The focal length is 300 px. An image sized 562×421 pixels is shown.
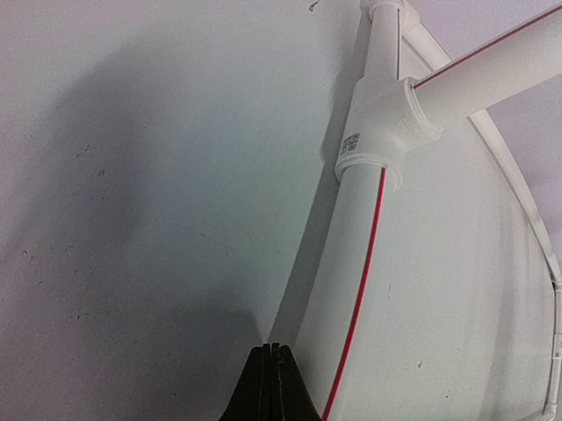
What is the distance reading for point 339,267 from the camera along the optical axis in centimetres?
10.8

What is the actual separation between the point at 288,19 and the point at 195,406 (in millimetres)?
209

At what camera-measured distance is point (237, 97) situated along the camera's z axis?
0.426 ft

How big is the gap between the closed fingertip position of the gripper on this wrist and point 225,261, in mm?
39

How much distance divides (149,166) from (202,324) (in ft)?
0.196

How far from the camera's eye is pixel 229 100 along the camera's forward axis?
0.127 m

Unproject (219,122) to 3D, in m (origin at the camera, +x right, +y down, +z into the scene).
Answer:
(-0.023, -0.035, 0.122)

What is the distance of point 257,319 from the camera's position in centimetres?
11.0

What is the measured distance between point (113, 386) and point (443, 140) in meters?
0.293

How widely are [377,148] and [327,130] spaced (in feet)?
0.120

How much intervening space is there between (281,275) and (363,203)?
44mm

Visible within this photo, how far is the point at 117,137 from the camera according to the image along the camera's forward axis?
0.097m

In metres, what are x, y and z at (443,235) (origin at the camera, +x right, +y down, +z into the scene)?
(0.130, 0.023, 0.202)

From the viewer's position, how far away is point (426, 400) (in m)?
0.155

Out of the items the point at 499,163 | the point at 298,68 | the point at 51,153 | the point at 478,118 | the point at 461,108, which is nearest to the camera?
the point at 51,153

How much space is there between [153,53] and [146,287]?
9.6 cm

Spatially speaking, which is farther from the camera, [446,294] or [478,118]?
[478,118]

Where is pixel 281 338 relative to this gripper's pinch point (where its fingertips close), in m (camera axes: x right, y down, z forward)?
(0.003, 0.002, 0.019)

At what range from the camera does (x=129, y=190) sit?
0.096 meters

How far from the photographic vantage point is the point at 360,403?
0.126 meters

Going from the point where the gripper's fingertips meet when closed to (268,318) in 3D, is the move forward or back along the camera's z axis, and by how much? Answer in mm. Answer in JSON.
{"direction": "forward", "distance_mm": 18}

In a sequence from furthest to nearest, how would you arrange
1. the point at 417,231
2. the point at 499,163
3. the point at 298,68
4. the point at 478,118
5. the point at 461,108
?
the point at 499,163 → the point at 478,118 → the point at 417,231 → the point at 298,68 → the point at 461,108

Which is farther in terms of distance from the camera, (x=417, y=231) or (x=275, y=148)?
(x=417, y=231)

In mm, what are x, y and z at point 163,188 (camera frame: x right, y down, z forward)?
(-39, -6, 103)

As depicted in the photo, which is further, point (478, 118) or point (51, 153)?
point (478, 118)

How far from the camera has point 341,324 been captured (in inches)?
3.84

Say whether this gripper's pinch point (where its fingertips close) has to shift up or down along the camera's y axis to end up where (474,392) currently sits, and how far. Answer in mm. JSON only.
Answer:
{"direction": "down", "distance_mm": 123}
